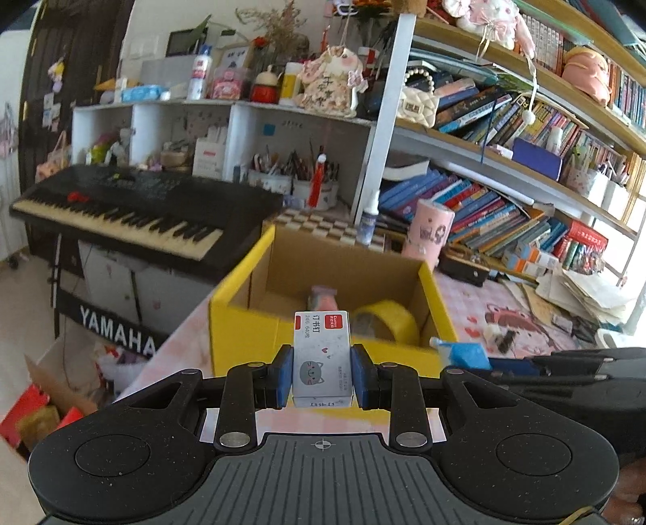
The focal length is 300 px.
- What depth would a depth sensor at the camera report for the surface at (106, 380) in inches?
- 31.9 in
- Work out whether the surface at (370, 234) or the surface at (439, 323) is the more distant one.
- the surface at (370, 234)
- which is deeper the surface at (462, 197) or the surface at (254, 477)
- the surface at (462, 197)
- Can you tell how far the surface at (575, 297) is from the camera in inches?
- 23.9 in
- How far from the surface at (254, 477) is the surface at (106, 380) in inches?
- 44.1 in
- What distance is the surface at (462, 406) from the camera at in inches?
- 2.7 in
